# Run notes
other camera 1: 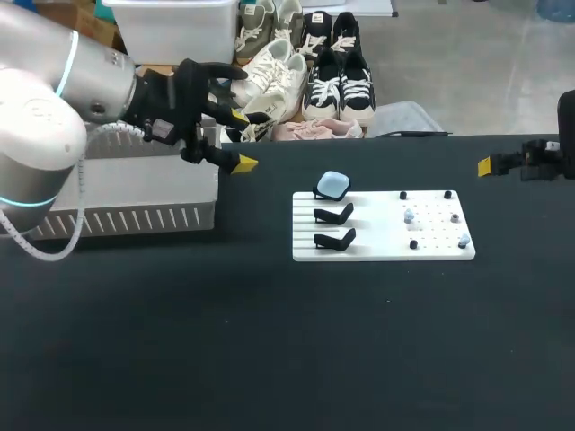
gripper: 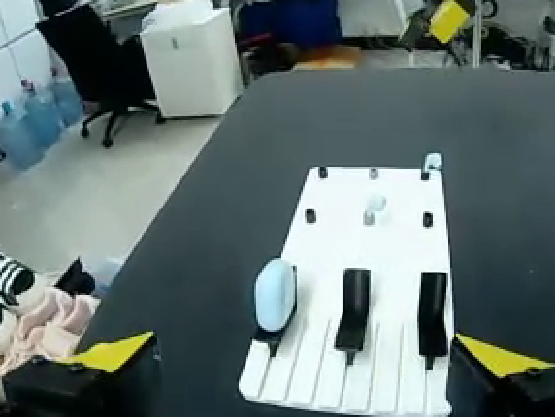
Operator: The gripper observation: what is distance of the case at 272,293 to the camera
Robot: 29.3 centimetres.
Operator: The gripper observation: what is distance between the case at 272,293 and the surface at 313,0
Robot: 275.9 centimetres.
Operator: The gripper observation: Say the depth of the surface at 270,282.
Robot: 29.6 centimetres.
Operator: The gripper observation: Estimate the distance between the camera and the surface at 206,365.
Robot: 31.9 centimetres.
